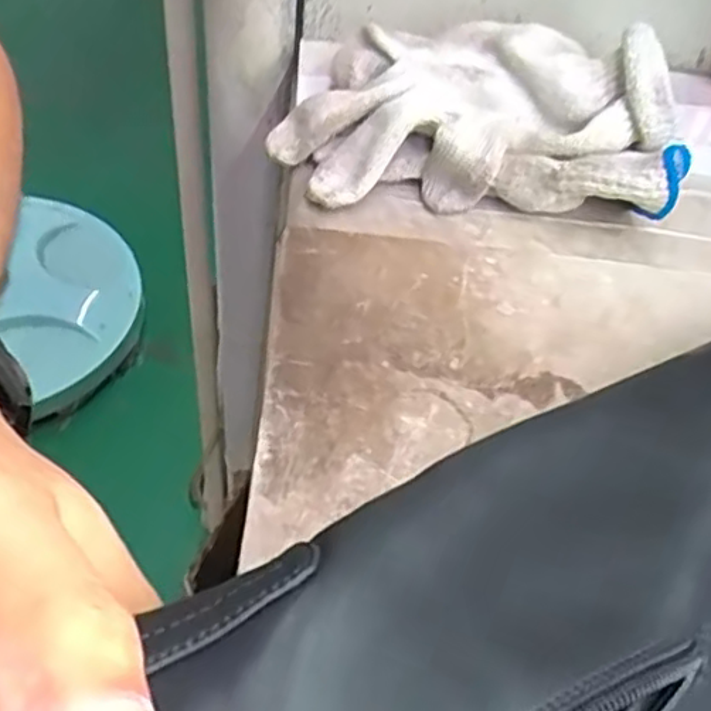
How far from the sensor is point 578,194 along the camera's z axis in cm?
35.9

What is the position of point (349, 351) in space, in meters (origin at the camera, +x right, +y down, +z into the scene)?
(-0.002, -0.001, 0.314)

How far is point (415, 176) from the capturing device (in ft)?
1.23

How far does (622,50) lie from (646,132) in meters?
0.04

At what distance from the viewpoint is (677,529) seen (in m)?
0.19

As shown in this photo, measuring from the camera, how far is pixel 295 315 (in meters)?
0.33

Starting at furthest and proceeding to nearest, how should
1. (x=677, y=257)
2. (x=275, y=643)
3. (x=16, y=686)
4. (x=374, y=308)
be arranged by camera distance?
(x=677, y=257), (x=374, y=308), (x=275, y=643), (x=16, y=686)

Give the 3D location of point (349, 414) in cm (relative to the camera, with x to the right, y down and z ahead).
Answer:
(-0.2, 2.1, 29.7)

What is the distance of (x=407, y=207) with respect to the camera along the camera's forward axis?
373 millimetres

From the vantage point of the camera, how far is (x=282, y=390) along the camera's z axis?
11.87 inches

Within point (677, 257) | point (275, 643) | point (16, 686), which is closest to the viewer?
point (16, 686)

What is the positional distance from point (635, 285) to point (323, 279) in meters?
0.14

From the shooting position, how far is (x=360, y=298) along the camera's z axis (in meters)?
0.33

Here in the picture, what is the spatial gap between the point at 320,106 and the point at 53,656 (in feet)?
1.02

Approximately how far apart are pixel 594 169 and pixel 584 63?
0.224 ft

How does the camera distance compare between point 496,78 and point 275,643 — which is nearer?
point 275,643

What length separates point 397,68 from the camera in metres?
0.40

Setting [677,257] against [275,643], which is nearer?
[275,643]

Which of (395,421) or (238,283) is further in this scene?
(238,283)

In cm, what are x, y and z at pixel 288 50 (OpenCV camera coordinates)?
(-3.8, -17.2, 45.7)

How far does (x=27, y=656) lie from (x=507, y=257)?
28.0 centimetres

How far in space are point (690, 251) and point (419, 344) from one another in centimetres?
14.2

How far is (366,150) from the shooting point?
0.37 m
